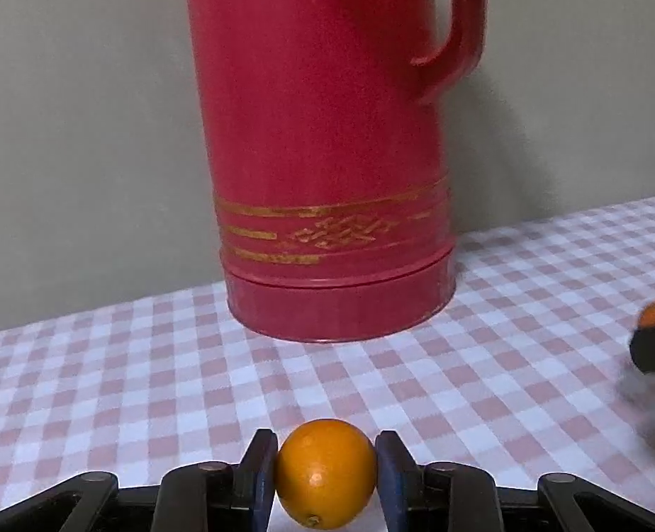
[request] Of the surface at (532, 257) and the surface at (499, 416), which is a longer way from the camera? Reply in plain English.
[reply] Between the surface at (499, 416) and the surface at (532, 257), the one that lies farther from the camera is the surface at (532, 257).
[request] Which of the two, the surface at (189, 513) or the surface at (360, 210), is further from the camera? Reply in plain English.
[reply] Of the pair the surface at (189, 513) and the surface at (360, 210), the one farther out is the surface at (360, 210).
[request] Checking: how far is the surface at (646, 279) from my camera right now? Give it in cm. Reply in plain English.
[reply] The estimated depth of the surface at (646, 279) from the camera is 33 cm.
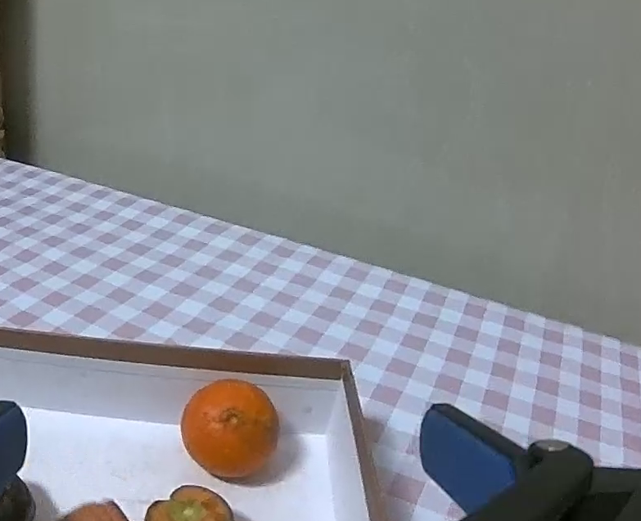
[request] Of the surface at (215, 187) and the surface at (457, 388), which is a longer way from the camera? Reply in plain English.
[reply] Between the surface at (457, 388) and the surface at (215, 187), the one that lies farther from the camera is the surface at (215, 187).
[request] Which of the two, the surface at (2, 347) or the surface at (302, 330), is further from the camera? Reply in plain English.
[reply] Of the pair the surface at (2, 347) and the surface at (302, 330), the one farther out is the surface at (302, 330).
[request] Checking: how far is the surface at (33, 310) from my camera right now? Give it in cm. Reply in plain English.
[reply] The estimated depth of the surface at (33, 310) from the camera is 34 cm.
